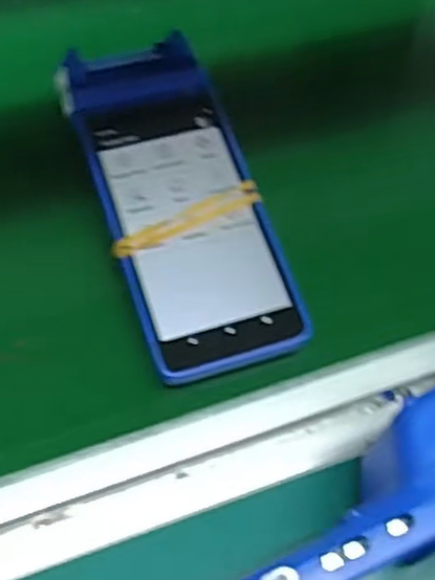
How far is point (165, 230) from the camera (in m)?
0.38
